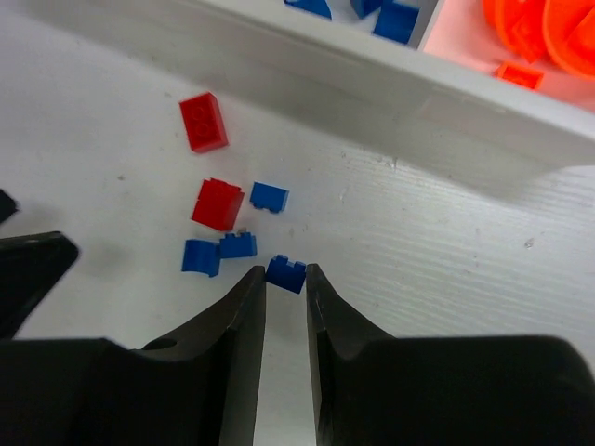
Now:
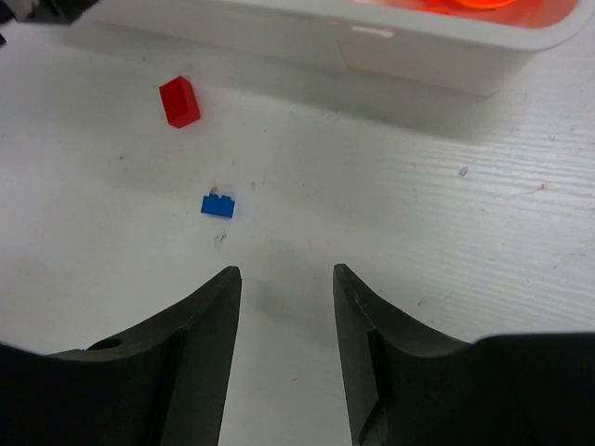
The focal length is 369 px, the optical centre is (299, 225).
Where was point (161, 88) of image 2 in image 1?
[182, 104]
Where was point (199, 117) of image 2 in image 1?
[226, 144]
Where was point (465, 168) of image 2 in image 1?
[531, 240]
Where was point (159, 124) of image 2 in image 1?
[173, 143]
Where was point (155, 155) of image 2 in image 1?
[167, 181]
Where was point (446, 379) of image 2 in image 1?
on the gripper
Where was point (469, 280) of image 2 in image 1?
hidden
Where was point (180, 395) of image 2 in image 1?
on the gripper
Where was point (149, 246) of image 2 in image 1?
[157, 288]
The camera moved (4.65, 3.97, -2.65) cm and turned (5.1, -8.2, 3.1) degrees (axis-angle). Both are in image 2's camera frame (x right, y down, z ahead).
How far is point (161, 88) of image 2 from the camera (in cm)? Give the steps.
Match in image 1: (182, 104)
Lens distortion: small
Without the rotation = (182, 104) rotated by (-5.1, 8.2, -3.1) degrees = (235, 148)
Disparity in x = 235 - 161 = 74 px
Pixels from centre = 235 - 299 = -64 px
Depth = (focal length * move right - pixels from centre * move ahead) / disparity = (369 * 4.65 - (-64) * (-2.65)) / 74 = (1715.85 - 169.6) / 74 = 1546.25 / 74 = 20.9 cm
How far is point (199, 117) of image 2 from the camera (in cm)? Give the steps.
Match in image 1: (226, 144)
Lens distortion: small
Without the rotation = (226, 144) rotated by (-5.1, 8.2, -3.1) degrees = (277, 182)
Disparity in x = 277 - 199 = 78 px
Pixels from centre = 277 - 299 = -22 px
Depth = (focal length * move right - pixels from centre * move ahead) / disparity = (369 * 4.65 - (-22) * (-2.65)) / 78 = (1715.85 - 58.3) / 78 = 1657.55 / 78 = 21.3 cm
